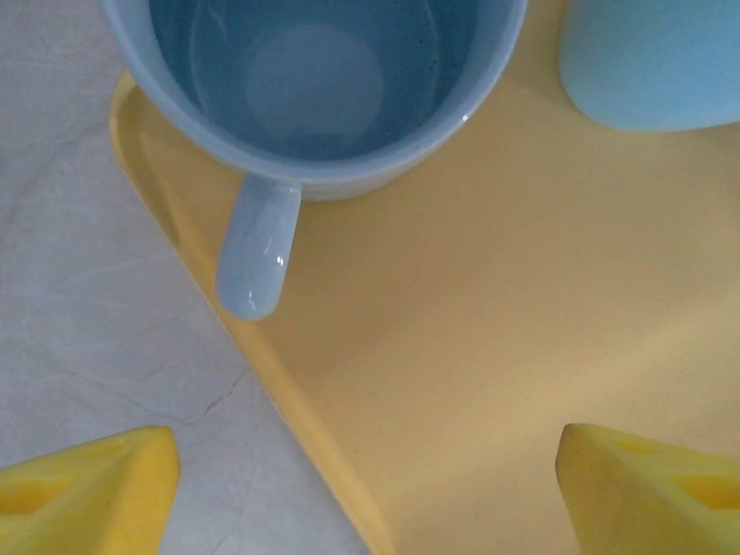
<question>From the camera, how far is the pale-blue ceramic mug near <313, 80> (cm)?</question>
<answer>17.7 cm.</answer>
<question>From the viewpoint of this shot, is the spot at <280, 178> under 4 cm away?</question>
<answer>Nope.</answer>
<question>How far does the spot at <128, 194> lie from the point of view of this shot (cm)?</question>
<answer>18.6 cm.</answer>
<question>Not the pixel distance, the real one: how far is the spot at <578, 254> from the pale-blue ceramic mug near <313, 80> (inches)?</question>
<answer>5.0 in.</answer>
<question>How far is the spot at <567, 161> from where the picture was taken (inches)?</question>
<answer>7.2 in.</answer>
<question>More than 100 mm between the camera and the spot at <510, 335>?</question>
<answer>Yep.</answer>
